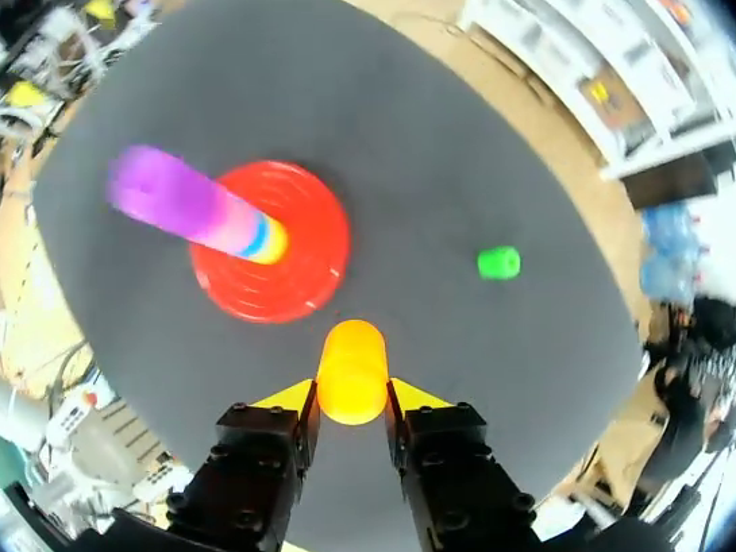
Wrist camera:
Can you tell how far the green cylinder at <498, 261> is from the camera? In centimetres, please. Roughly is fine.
28 cm.
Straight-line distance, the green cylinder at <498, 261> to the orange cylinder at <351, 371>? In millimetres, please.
227 mm.
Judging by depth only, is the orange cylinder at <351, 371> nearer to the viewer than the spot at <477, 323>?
Yes.
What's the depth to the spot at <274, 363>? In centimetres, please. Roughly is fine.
30 cm.
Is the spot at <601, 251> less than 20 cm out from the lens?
No.
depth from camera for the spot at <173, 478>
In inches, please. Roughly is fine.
13 in.
